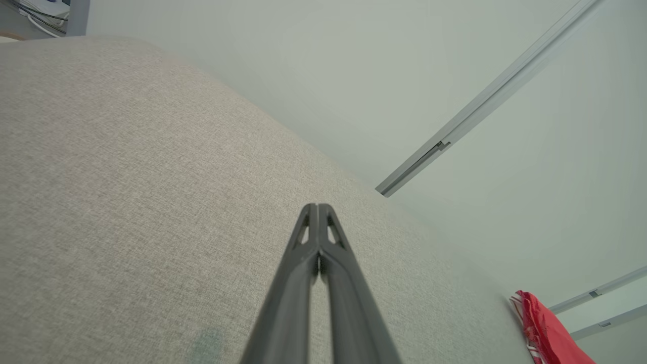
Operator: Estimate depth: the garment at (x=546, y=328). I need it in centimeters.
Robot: 45.3
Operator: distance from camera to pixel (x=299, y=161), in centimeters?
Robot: 38.0
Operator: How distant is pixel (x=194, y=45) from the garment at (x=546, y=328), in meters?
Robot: 1.040
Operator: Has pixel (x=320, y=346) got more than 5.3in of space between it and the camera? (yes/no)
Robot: yes
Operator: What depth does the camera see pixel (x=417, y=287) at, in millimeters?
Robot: 338
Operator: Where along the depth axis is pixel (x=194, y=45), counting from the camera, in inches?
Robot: 25.5
